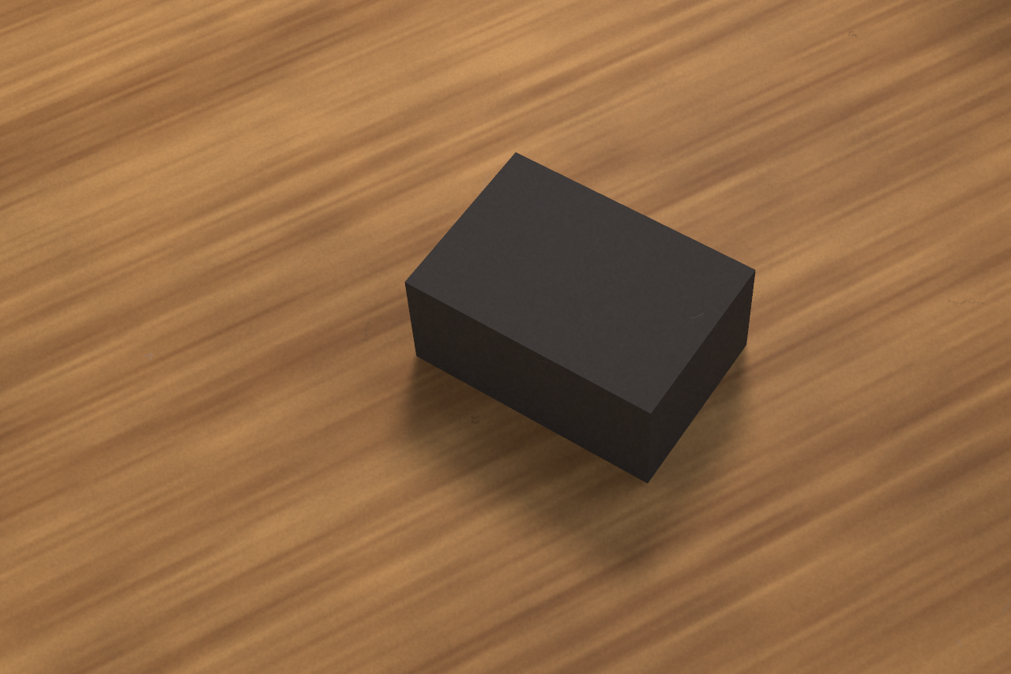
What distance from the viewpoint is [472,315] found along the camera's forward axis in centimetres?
38.7

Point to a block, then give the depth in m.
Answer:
(580,314), 0.386 m

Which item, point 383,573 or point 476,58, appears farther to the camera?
point 476,58

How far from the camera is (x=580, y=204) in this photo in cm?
40.3

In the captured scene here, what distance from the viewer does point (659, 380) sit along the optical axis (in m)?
0.376

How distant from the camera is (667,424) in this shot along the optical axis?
0.387m

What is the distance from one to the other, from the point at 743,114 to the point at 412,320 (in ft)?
0.363

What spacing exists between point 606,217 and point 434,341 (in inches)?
1.91

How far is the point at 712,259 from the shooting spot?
1.289ft

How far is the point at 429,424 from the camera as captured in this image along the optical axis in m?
0.407

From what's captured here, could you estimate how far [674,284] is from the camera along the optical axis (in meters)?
0.390

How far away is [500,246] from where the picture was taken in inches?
15.65

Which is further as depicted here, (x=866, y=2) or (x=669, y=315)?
(x=866, y=2)

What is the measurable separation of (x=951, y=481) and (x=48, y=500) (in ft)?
0.665

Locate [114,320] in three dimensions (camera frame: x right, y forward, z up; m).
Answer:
(-0.095, 0.428, 0.004)

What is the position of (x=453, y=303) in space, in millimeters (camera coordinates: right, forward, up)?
(-11, 389, 7)

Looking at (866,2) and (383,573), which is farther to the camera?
(866,2)

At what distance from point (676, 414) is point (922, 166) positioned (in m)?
0.104
